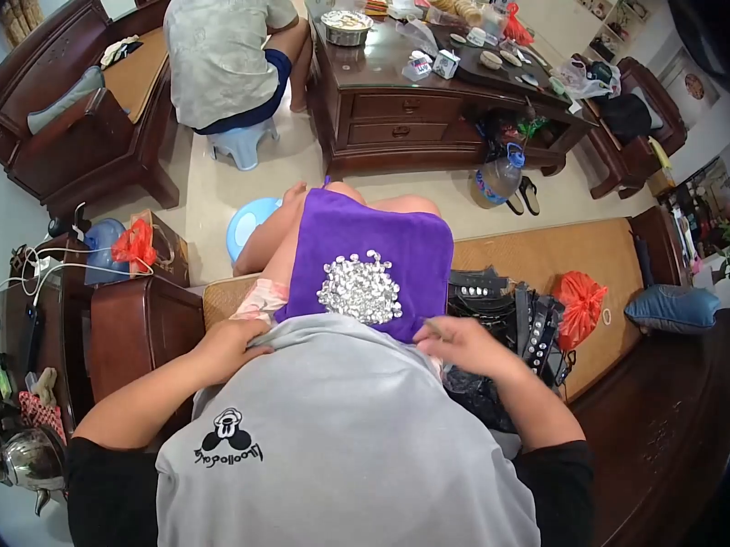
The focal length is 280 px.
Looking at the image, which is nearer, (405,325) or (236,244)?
(405,325)

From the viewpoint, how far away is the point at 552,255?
750 mm

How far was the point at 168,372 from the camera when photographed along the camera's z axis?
247 mm

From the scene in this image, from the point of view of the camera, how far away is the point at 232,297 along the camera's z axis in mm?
587

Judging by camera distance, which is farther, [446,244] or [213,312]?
[213,312]

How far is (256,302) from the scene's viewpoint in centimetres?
41.9

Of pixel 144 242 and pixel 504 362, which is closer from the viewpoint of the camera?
pixel 504 362

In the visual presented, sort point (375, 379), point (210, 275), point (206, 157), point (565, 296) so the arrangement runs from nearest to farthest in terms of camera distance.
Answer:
point (375, 379), point (565, 296), point (210, 275), point (206, 157)

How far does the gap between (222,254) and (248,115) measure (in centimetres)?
56.9

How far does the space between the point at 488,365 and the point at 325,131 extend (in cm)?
100.0

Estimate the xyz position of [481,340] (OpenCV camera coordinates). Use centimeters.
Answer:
(15.5, 8.8, 34.0)

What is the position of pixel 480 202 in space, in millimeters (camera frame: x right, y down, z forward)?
(564, -342, 1244)

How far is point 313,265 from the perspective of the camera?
42.3 centimetres

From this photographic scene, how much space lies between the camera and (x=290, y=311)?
0.396 metres

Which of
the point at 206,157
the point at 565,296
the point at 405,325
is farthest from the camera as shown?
the point at 206,157

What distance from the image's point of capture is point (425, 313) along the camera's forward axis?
1.517 feet

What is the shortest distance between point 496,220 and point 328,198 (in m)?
1.042

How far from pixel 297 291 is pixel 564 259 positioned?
0.843 m

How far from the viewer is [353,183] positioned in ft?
3.960

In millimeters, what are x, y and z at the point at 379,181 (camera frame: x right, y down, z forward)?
(72, -423, 1244)

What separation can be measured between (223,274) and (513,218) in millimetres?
1361

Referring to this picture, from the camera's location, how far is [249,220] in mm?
837

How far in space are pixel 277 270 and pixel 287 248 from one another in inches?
1.59
